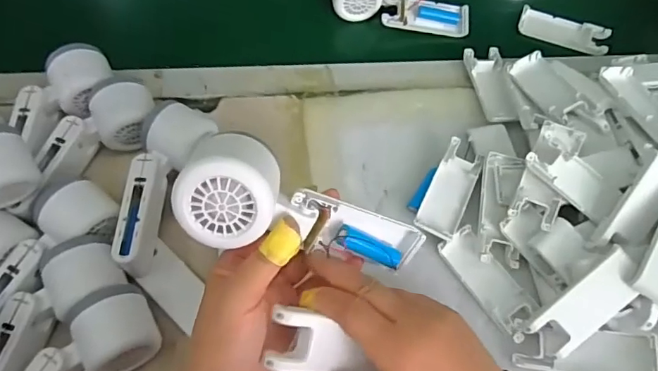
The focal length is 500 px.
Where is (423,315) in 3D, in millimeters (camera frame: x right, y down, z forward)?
(56, 77, 296)

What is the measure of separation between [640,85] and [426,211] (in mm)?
251

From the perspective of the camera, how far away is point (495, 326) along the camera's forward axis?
1.407ft

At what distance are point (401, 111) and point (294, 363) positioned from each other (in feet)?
1.014

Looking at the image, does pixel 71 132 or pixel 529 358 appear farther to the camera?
pixel 71 132

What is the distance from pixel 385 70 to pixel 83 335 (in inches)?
15.59

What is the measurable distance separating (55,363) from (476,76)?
18.68 inches

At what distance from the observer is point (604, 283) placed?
15.92 inches

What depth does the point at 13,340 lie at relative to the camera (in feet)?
1.244

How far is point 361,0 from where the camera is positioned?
0.568 m

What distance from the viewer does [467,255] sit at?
1.498 ft

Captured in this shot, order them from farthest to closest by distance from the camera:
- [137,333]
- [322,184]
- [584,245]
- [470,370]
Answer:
[322,184]
[584,245]
[137,333]
[470,370]

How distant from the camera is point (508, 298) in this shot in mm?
438

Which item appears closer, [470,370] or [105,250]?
[470,370]

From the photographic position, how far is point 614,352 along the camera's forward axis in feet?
1.292

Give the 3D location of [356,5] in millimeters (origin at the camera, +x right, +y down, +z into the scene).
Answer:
(32, -207, 572)

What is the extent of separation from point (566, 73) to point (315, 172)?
27.6 centimetres

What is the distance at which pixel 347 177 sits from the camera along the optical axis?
1.645ft

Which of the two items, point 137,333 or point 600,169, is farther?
point 600,169

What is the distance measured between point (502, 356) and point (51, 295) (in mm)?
374

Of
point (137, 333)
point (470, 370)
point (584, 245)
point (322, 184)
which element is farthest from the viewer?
point (322, 184)

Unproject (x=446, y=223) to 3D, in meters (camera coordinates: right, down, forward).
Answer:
(0.109, 0.036, 0.462)

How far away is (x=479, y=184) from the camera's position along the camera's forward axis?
0.477 m
